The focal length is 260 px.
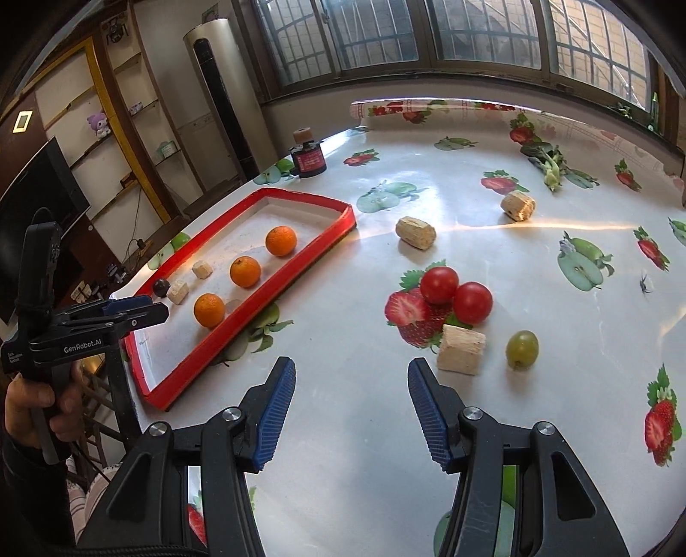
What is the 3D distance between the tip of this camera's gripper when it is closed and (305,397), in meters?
0.078

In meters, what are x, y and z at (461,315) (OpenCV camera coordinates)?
(0.084, 0.015, 0.185)

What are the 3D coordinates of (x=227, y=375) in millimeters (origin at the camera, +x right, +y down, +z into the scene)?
(-111, 72, 213)

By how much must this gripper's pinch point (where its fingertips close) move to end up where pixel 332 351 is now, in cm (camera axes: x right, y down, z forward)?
(-1.5, 0.9, 7.9)

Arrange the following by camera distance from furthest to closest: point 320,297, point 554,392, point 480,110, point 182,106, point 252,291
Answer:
point 182,106, point 480,110, point 252,291, point 320,297, point 554,392

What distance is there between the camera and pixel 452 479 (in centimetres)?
12.6

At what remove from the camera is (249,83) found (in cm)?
139.8

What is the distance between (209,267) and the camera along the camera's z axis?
31.3 cm

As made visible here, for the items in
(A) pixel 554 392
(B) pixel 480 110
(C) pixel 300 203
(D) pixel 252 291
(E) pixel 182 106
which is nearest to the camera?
(A) pixel 554 392

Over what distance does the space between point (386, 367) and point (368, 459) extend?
0.069m

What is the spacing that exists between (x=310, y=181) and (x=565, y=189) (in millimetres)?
444

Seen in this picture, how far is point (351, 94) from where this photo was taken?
1.275 m

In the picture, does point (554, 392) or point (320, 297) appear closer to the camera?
point (554, 392)

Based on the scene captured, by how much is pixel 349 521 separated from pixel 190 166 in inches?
88.13

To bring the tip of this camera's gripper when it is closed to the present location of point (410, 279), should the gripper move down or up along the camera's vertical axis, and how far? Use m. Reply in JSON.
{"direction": "up", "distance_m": 0.051}

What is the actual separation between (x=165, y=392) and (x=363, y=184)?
37.8 cm

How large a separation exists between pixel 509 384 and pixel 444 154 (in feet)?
1.386

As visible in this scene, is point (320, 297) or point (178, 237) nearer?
point (320, 297)

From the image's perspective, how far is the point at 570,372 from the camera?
5.63 inches

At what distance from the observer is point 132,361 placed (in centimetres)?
20.3

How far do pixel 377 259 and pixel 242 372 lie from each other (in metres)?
0.170

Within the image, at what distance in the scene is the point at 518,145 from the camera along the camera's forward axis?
0.405 meters

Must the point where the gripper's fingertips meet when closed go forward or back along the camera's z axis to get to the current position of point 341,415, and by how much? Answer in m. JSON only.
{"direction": "forward", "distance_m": 0.043}

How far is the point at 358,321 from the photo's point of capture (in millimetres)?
222

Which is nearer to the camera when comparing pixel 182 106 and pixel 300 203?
pixel 300 203

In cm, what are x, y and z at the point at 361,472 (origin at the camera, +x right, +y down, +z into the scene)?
(0.8, 11.4, 14.2)

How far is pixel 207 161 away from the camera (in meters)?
1.771
